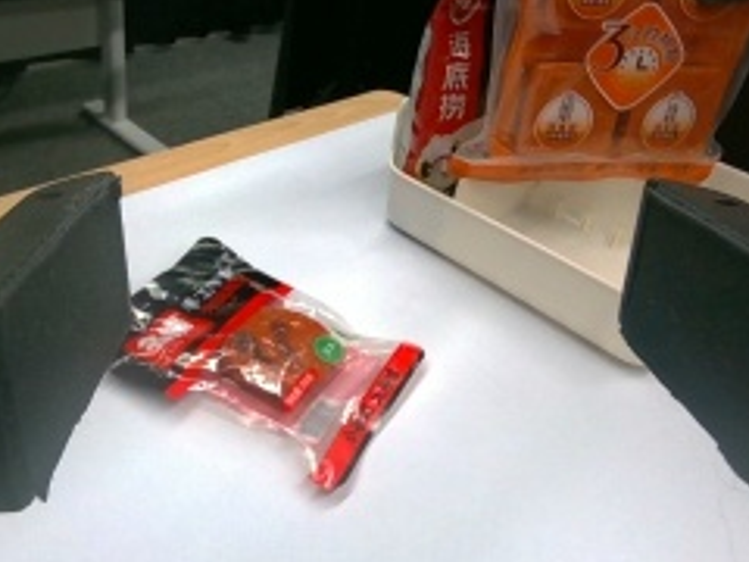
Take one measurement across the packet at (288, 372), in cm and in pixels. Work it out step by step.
Physical size ~ 15.3 cm
Endpoints: (142, 290), (379, 423)
Size in the image = sqrt((379 - 142)**2 + (423 - 290)**2) = 272 px
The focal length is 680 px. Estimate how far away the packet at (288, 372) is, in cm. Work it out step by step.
Distance from the camera = focal length * physical size / size in the image = 680 * 15.3 / 272 = 38.2 cm
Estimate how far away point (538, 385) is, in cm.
38.7
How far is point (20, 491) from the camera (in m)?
0.07
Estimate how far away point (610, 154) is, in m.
0.42
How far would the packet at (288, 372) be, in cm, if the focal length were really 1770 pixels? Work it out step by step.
Distance from the camera = focal length * physical size / size in the image = 1770 * 15.3 / 272 = 99.6 cm
